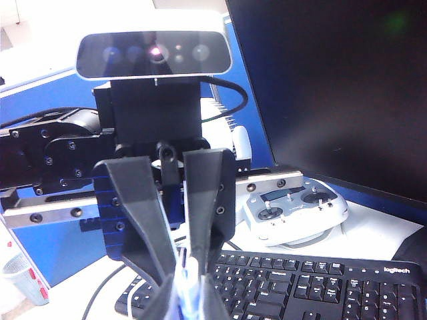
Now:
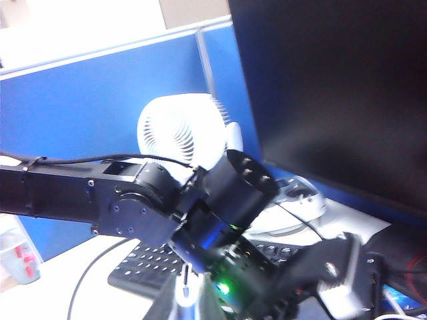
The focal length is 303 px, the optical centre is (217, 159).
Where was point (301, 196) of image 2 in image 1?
[320, 201]
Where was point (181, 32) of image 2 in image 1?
hidden
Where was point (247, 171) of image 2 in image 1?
moved
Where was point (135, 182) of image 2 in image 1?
moved
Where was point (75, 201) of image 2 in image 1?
moved
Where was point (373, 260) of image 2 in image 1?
[408, 270]
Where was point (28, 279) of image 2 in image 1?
[43, 300]
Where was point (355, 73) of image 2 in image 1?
[375, 57]
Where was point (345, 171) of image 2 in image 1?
[370, 172]
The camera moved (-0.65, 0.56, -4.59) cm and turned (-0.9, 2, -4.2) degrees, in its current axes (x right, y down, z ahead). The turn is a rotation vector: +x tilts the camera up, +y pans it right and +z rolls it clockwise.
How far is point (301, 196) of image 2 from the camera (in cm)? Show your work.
In image 1: (320, 201)
Lens distortion: small
Without the rotation = (320, 201) rotated by (0.9, -2, 4.2) degrees = (305, 203)
Shift in y = 203 - 196 = 7 px, too small to triangulate
Depth ≈ 57.6 cm
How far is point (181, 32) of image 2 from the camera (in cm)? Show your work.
In image 1: hidden, so can't triangulate
Depth ≈ 84.4 cm
